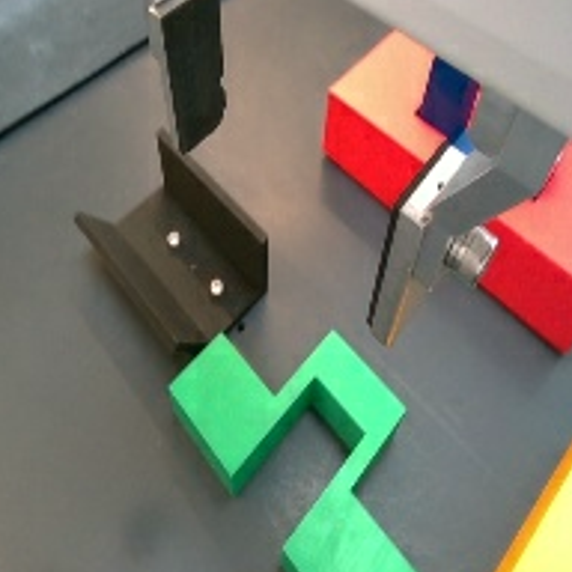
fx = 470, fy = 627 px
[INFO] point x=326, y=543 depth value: 250mm
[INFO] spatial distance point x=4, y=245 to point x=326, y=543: 308mm
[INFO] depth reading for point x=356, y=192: 414mm
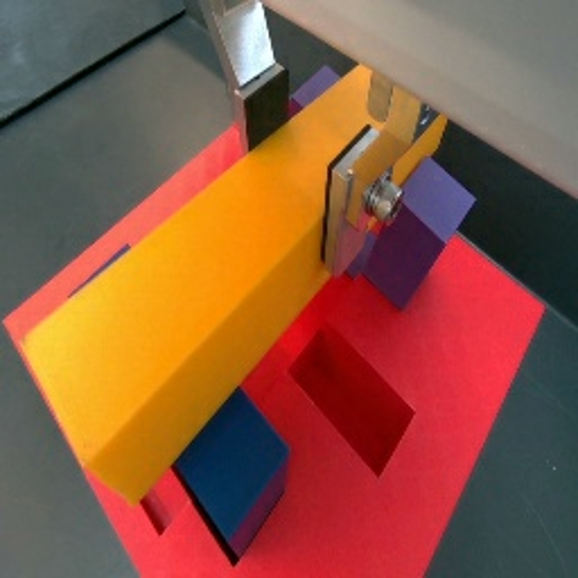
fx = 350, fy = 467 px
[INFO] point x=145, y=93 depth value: 377mm
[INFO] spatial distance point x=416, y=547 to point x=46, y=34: 469mm
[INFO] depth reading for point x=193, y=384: 101mm
